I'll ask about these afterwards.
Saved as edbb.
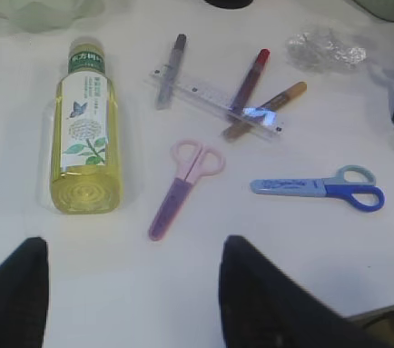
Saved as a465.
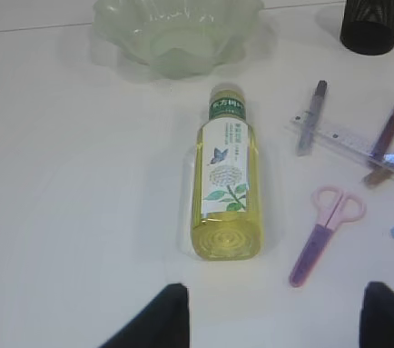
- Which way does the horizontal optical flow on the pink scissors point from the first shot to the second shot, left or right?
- right
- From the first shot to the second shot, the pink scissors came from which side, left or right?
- left
